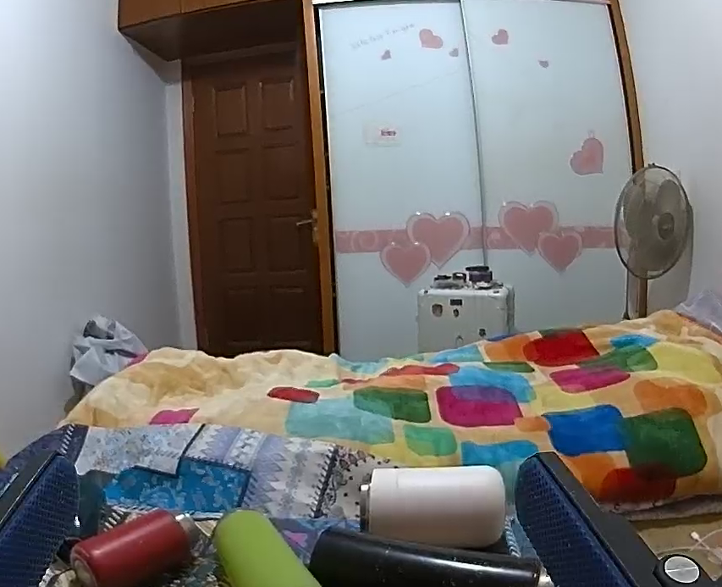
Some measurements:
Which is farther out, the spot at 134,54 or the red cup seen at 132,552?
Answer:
the spot at 134,54
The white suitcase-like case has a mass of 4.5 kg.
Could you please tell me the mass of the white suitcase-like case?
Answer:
4.5 kg
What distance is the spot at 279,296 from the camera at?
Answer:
302 centimeters
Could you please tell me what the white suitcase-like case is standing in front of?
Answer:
The sliding wardrobe doors
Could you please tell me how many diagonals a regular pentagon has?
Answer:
A regular pentagon has five diagonals.
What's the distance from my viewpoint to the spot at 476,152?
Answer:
226 centimeters
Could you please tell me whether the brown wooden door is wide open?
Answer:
No, the brown wooden door appears to be closed.
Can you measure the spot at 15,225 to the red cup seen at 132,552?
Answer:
163 centimeters
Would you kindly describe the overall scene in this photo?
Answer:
This is a bedroom with a bed covered in a colourful blanket, and several cylindrical objects lie on patterned fabric in the foreground. Behind the bed are a brown wooden door, pale sliding doors decorated with pink hearts, and a fan. Parts of the gripper show at the lower left and right edges.
